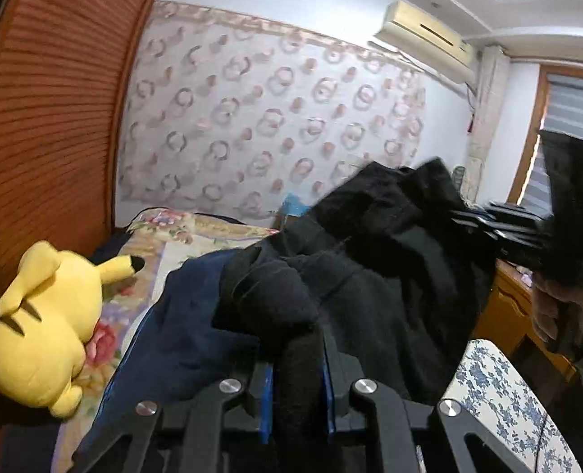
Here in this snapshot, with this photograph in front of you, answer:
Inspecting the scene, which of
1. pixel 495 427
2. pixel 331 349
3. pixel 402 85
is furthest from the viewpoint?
pixel 402 85

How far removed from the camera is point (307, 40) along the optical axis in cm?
159.6

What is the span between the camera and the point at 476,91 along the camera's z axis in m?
1.778

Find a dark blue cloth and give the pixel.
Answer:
[184, 321]

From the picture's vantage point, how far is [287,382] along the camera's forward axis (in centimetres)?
8.3

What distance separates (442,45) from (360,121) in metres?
0.967

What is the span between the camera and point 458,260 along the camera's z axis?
19.5cm

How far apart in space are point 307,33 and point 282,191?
3.978 feet

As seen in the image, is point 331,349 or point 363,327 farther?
point 363,327

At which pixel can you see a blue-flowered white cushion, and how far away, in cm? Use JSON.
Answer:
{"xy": [509, 394], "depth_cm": 33.2}

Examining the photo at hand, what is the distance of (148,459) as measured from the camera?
43mm

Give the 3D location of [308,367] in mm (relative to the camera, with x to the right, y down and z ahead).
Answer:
(6, 43, 85)

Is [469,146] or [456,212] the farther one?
[469,146]

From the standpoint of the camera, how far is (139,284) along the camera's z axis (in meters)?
0.692

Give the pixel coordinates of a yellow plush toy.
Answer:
[44,326]

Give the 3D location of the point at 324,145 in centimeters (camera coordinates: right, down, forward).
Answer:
(23.5, -66.9, 195.4)

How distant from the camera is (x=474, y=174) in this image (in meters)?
1.827

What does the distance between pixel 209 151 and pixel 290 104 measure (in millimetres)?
651

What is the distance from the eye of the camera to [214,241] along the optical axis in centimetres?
116.8

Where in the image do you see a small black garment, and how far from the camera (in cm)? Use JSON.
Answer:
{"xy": [392, 277], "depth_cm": 18.6}

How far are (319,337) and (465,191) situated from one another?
2.294 meters
